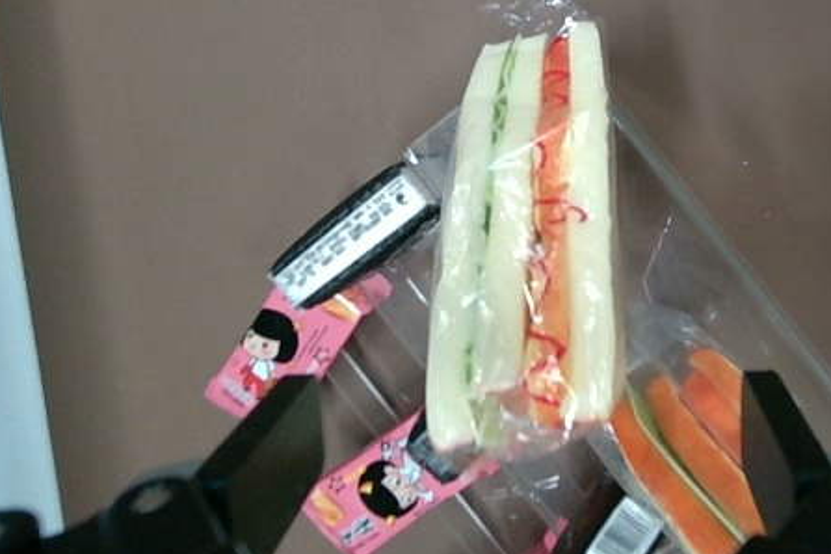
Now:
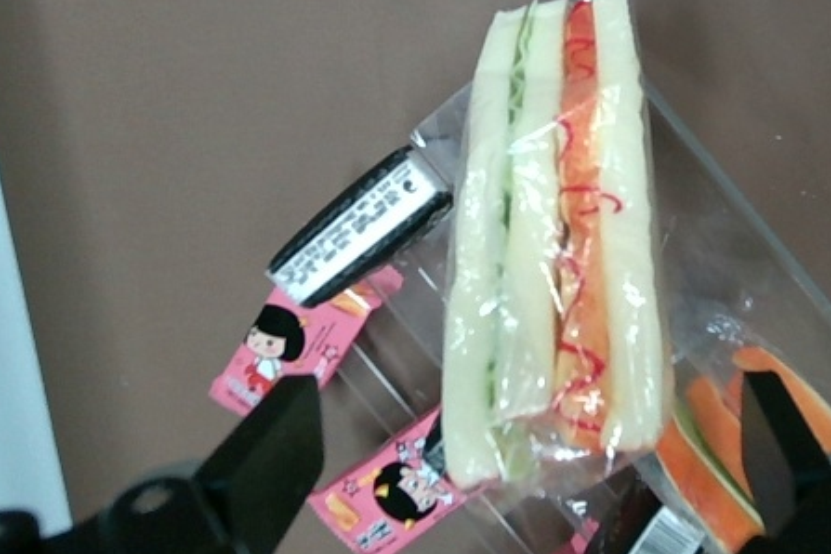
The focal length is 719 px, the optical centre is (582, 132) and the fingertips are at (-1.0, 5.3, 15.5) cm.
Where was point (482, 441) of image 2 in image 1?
[459, 411]
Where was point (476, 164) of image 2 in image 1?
[462, 178]
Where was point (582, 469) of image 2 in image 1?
[544, 437]
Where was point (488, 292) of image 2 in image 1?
[468, 288]
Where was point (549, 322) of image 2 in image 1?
[520, 313]
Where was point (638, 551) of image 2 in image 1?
[602, 538]
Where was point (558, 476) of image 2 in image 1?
[523, 443]
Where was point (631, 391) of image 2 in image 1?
[587, 372]
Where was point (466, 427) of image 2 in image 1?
[446, 401]
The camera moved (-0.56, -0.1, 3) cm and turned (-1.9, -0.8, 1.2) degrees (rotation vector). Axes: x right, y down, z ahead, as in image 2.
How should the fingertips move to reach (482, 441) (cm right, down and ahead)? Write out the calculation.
Match in image 1: (459, 411)
Lens distortion: small
With the camera's turn undone = (459, 411) rotated by (1.9, 0.8, -1.2) degrees = (476, 386)
Disparity in y = 386 - 441 = -55 px
Pixels from centre = 386 - 132 = 254 px
Depth = (focal length × move down - pixels from centre × move ahead) / disparity = (719 × (-0.1) - 254 × 3) / (-55) = (-71.9 - 762) / (-55) = -833.9 / (-55) = 15.2 cm
Right of the camera = (x - centre x) × depth / focal length = (482 - 582) × 15.2 / 719 = -2.1 cm
Down from the camera = (y - centre y) × depth / focal length = (441 - 132) × 15.2 / 719 = 6.5 cm
Offset = (right, down, depth) - fingertips = (-2.1, 6.5, 15.2) - (-1.0, 5.3, 15.5) = (-1.1, 1.2, -0.3) cm
Between the fingers? maybe
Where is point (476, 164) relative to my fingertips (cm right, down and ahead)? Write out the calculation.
Match in image 1: (462, 178)
Lens distortion: small
With the camera's turn undone = (462, 178) rotated by (1.9, 0.8, -1.2) degrees = (473, 156)
Disparity in y = 156 - 164 = -8 px, too small to triangulate
Depth by eye ≈ 19.4 cm
Right of the camera = (x - centre x) × depth / focal length = (476 - 582) × 19.4 / 719 = -2.9 cm
Down from the camera = (y - centre y) × depth / focal length = (164 - 132) × 19.4 / 719 = 0.9 cm
Offset = (right, down, depth) - fingertips = (-2.9, 0.9, 19.4) - (-1.0, 5.3, 15.5) = (-1.9, -4.4, 3.9) cm
Between the fingers? no
